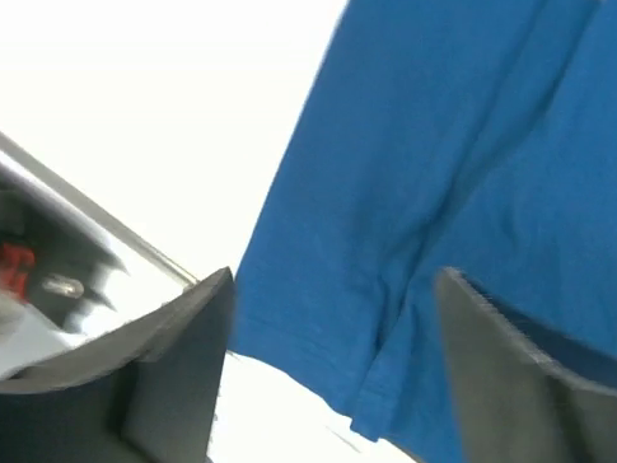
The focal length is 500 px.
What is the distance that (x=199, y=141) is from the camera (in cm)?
31.7

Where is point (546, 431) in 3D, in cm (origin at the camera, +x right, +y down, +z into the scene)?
(3.4, 2.9, 7.0)

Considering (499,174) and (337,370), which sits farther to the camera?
(337,370)

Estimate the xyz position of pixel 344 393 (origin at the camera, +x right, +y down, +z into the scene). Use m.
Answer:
(0.021, 0.094, 0.292)

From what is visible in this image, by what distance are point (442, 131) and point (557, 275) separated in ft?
0.307

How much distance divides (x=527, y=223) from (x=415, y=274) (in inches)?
2.51

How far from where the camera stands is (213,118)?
31.1 centimetres

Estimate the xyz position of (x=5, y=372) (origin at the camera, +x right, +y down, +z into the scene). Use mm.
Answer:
(-236, 110, 404)

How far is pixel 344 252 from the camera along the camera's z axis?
0.285 m

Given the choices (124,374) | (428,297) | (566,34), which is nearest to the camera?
(124,374)

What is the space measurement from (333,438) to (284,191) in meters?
0.151

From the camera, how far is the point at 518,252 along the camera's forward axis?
250 millimetres

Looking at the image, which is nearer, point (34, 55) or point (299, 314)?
point (299, 314)

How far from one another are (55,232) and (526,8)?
1.074ft

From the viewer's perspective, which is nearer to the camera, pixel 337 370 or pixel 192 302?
pixel 192 302

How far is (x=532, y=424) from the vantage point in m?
0.075

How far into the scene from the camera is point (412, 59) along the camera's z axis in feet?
0.843

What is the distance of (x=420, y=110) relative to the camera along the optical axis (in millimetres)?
258

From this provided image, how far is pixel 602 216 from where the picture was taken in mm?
233

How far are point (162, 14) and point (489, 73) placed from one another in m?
0.205

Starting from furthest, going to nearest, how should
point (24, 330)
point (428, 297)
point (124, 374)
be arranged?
1. point (24, 330)
2. point (428, 297)
3. point (124, 374)

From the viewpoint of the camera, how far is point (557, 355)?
0.080 m

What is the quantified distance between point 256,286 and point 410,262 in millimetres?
97
